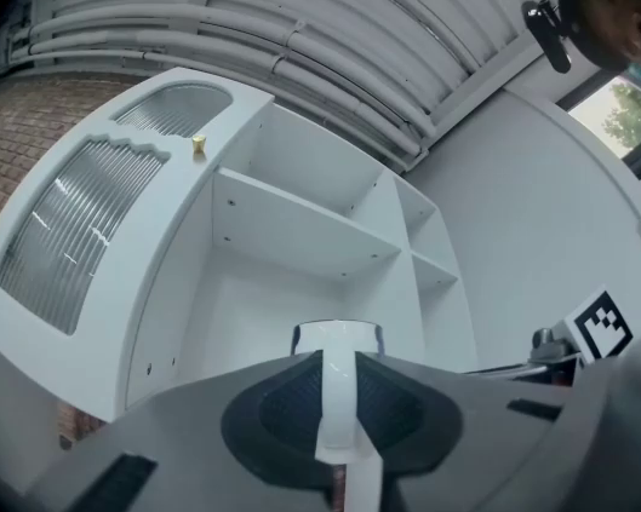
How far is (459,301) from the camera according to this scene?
0.460 m

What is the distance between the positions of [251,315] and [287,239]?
0.200 meters

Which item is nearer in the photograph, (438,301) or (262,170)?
(438,301)

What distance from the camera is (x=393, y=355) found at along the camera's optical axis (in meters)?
0.317

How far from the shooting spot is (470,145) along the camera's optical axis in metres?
0.862

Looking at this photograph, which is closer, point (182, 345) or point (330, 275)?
point (182, 345)

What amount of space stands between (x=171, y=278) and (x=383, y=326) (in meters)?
0.388

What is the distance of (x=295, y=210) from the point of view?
30.7 cm

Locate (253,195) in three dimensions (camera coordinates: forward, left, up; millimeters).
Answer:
(283, 108, 98)

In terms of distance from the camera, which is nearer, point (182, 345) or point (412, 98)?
point (182, 345)

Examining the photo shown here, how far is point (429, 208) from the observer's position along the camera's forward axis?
64.6 centimetres

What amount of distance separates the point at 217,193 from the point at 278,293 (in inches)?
10.95

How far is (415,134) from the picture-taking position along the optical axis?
1.085 meters

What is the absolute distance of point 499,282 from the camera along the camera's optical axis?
0.588m

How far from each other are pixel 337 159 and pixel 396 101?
2.249 feet

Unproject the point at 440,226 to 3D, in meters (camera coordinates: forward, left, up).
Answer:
(0.611, -0.456, 0.115)

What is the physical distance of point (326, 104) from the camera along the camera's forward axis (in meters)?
0.932

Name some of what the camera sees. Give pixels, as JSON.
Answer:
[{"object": "handle", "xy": [336, 401]}]
